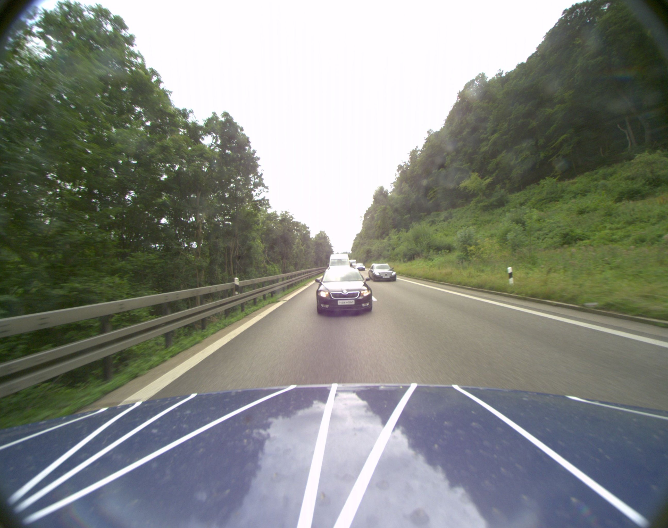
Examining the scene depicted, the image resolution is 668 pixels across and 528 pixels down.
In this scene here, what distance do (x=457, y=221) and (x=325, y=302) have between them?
62.1 metres

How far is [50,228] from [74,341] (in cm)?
314

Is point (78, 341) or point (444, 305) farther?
point (444, 305)

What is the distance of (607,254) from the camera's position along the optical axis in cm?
1073

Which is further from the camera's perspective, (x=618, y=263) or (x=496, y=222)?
(x=496, y=222)

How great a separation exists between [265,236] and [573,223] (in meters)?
36.2

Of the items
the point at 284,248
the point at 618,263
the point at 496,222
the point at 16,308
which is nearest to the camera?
the point at 16,308

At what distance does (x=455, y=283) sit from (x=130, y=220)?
18.8 meters

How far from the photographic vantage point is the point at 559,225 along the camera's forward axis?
28.0 metres

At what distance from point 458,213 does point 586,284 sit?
6818 centimetres

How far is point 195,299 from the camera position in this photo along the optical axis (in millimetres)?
5819

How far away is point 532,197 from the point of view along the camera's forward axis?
163 ft

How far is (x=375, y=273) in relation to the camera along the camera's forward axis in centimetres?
2033

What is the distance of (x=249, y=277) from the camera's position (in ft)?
69.4

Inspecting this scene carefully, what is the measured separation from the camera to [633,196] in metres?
29.2

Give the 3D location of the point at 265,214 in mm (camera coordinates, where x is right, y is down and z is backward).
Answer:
(-11117, -8371, -37412)

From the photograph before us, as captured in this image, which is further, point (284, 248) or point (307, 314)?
point (284, 248)

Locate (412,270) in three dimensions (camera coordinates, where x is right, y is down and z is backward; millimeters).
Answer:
(8233, 406, -25079)

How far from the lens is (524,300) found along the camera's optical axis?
27.6 ft

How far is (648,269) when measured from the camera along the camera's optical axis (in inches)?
319

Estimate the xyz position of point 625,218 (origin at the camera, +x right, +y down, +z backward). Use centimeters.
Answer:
(2555, -424, -2068)

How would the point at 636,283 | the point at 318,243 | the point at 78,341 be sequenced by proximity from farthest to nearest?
the point at 318,243 → the point at 636,283 → the point at 78,341

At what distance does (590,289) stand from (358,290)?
6.92 m
